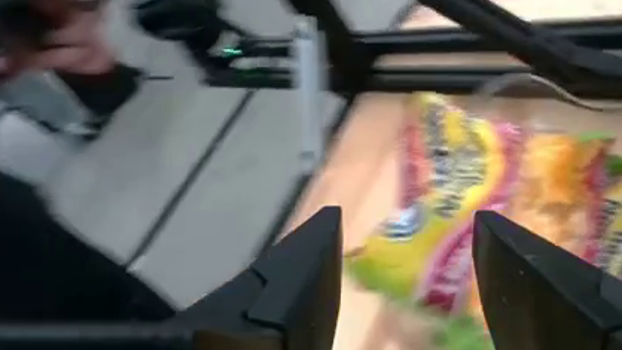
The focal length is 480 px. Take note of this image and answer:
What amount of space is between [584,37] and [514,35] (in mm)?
73

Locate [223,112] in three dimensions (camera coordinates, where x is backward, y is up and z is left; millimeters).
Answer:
(-2214, 282, 383)

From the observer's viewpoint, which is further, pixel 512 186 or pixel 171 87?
pixel 171 87

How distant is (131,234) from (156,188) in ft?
0.712

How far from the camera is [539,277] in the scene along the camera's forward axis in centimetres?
7.2

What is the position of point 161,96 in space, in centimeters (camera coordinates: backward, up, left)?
(-265.1, 42.2, 78.4)

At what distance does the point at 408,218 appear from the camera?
23.0 cm

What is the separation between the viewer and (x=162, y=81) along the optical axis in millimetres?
2763

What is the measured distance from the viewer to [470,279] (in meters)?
0.208

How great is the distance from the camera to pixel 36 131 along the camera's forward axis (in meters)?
3.275

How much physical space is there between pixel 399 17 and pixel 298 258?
0.505 meters

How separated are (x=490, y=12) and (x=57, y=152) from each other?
3.019 m

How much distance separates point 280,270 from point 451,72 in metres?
0.403

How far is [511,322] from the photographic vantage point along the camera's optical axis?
8.3cm

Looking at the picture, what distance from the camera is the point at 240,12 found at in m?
2.784

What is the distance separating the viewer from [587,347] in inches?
2.35

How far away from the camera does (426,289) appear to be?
0.712 feet

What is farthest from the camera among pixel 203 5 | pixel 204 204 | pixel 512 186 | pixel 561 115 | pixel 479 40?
pixel 204 204

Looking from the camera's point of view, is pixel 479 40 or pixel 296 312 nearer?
pixel 296 312

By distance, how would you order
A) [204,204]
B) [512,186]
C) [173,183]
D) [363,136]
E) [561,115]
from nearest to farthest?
1. [512,186]
2. [561,115]
3. [363,136]
4. [204,204]
5. [173,183]

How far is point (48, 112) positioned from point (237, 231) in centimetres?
177.1

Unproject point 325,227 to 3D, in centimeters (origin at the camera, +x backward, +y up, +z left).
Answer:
(-9.4, -1.0, -0.3)
